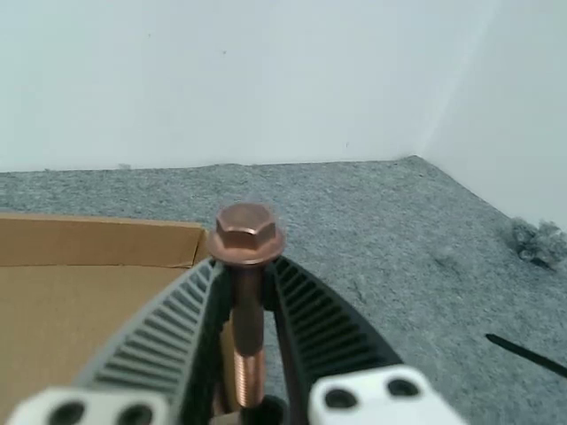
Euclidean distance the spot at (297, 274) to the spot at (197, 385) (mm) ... 41
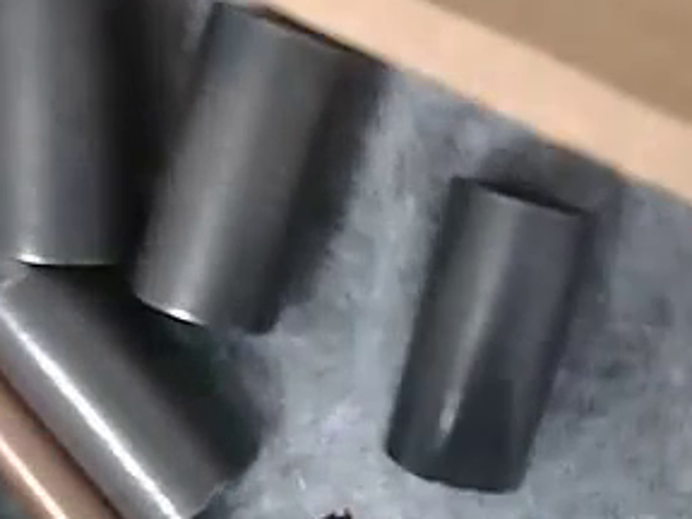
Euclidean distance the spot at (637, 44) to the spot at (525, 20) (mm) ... 14
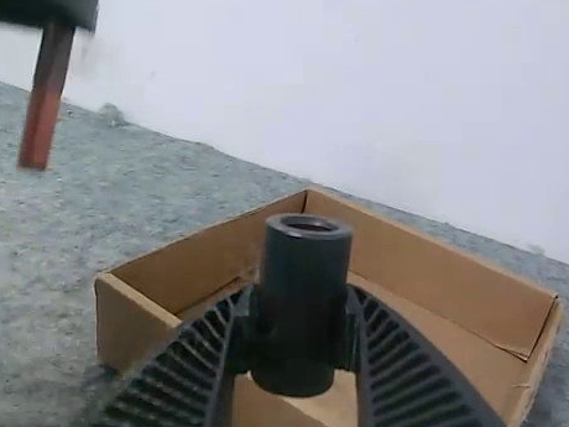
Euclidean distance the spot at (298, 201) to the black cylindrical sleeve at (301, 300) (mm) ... 251
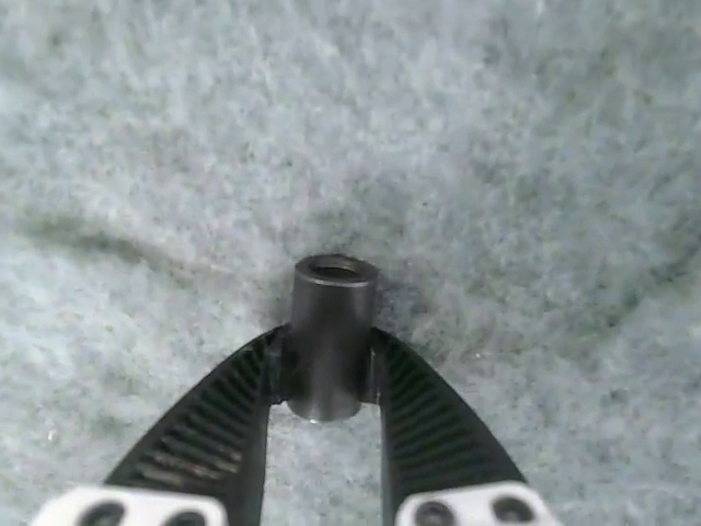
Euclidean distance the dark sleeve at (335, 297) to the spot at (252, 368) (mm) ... 25
